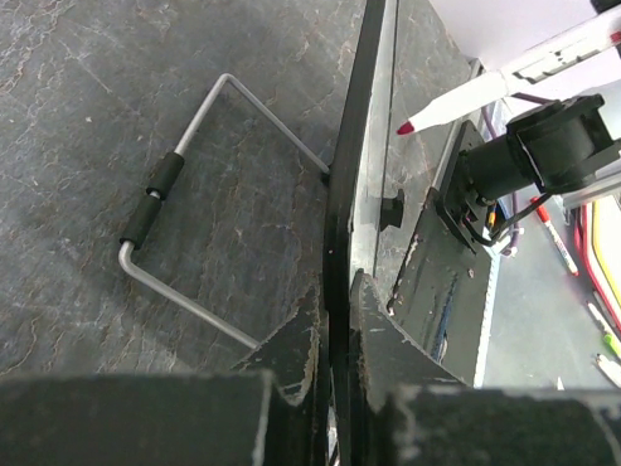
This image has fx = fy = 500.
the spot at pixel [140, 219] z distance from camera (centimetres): 24.4
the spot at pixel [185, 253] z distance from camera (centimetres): 25.9
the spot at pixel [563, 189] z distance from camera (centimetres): 46.7
